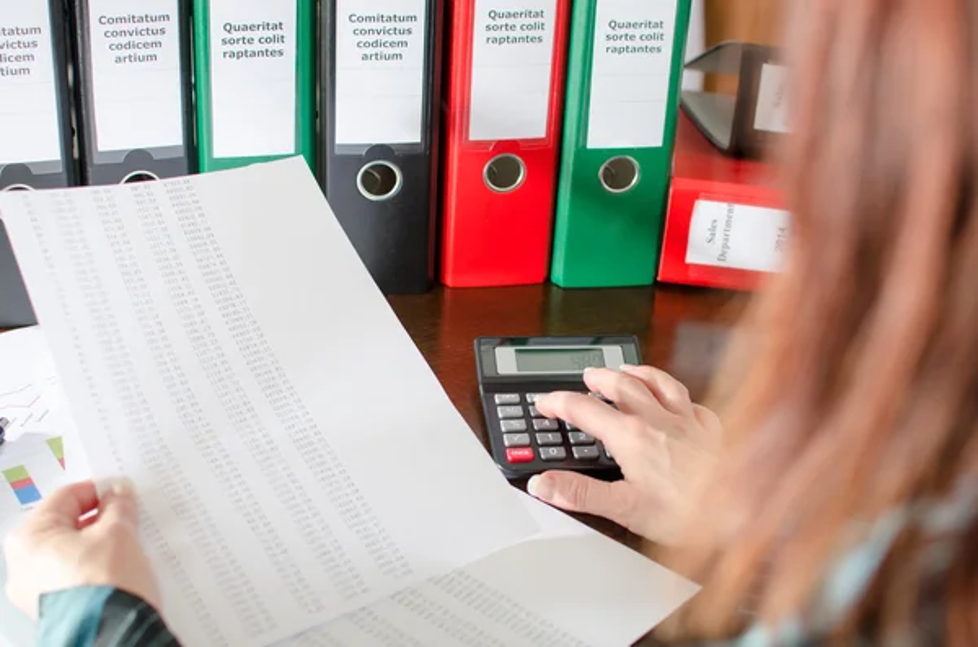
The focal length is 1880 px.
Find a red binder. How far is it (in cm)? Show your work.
Location: (721, 217)
Edge pixels: (683, 113), (737, 289)
Size in the image = sqrt((737 - 683)^2 + (289 - 113)^2) = 184 px
Physical size ≈ 12.9 cm
Distance from the camera = focal length * physical size / size in the image = 1880 * 12.9 / 184 = 131.8 cm
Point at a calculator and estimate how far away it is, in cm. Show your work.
Location: (533, 380)
Edge pixels: (527, 476), (558, 338)
Size in the image = sqrt((558 - 527)^2 + (476 - 338)^2) = 141 px
Physical size ≈ 8.8 cm
Distance from the camera = focal length * physical size / size in the image = 1880 * 8.8 / 141 = 117.3 cm
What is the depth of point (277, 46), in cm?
119.4
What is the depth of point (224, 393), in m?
1.02
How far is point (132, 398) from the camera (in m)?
1.00
